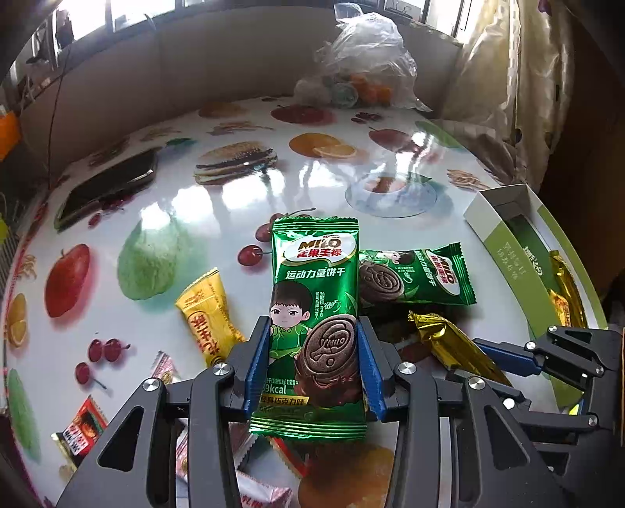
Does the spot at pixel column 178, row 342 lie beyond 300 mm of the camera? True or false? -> false
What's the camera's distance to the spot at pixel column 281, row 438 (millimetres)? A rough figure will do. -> 87
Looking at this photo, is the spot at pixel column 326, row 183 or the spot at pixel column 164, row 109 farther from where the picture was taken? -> spot at pixel column 164, row 109
